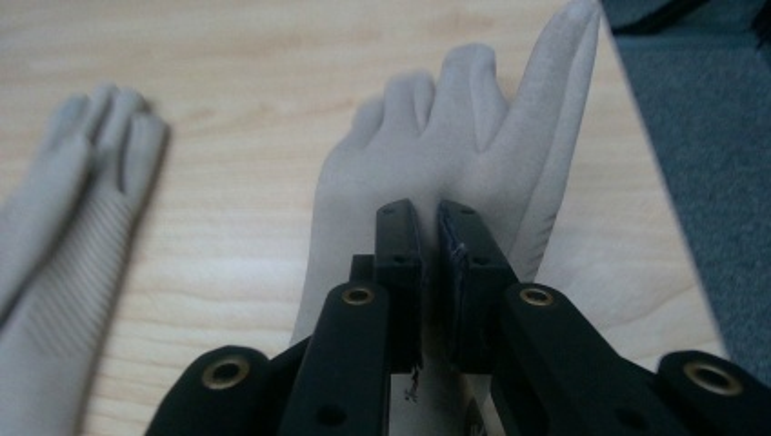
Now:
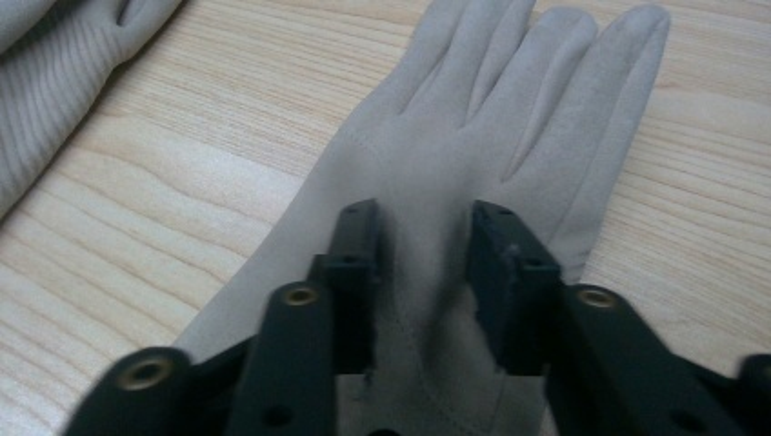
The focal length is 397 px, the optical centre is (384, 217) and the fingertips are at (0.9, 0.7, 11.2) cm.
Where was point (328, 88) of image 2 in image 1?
[292, 181]
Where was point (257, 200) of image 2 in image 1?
[270, 286]
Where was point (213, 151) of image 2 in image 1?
[225, 261]
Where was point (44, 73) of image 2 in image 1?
[84, 250]
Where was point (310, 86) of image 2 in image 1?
[278, 185]
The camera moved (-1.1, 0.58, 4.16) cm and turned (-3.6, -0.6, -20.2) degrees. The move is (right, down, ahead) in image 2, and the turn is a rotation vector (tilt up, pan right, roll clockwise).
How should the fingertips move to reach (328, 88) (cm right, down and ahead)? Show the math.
In image 1: (292, 181)
Lens distortion: small
With the camera's turn undone = (292, 181) rotated by (3.6, 0.6, 20.2) degrees = (318, 127)
Shift in y = 127 − 88 = 39 px
Pixels from centre = 127 − 217 = -90 px
Depth = (focal length × move down − pixels from centre × move ahead) ÷ shift = (397 × 0.58 − (-90) × 4.16) ÷ 39 = (230.26 − (-374.4)) ÷ 39 = 604.66 ÷ 39 = 15.5 cm
Right of the camera = (x − centre x) × depth ÷ focal length = (328 − 384) × 15.5 ÷ 397 = -2.2 cm
Down from the camera = (y − centre y) × depth ÷ focal length = (88 − 217) × 15.5 ÷ 397 = -5.0 cm
From the fingertips = (right, down, depth) − fingertips = (-2.2, -5.0, 15.5) − (0.9, 0.7, 11.2) = (-3.1, -5.7, 4.3) cm
Between the fingers? no
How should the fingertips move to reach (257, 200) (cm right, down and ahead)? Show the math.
In image 1: (270, 286)
Lens distortion: small
With the camera's turn undone = (270, 286) rotated by (3.6, 0.6, 20.2) degrees = (263, 219)
Shift in y = 219 − 200 = 19 px
Pixels from centre = 219 − 217 = 2 px
Depth = (focal length × move down − pixels from centre × move ahead) ÷ shift = (397 × 0.58 − 2 × 4.16) ÷ 19 = (230.26 − 8.32) ÷ 19 = 221.94 ÷ 19 = 11.7 cm
Right of the camera = (x − centre x) × depth ÷ focal length = (257 − 384) × 11.7 ÷ 397 = -3.7 cm
Down from the camera = (y − centre y) × depth ÷ focal length = (200 − 217) × 11.7 ÷ 397 = -0.5 cm
From the fingertips = (right, down, depth) − fingertips = (-3.7, -0.5, 11.7) − (0.9, 0.7, 11.2) = (-4.6, -1.2, 0.5) cm
Between the fingers? maybe
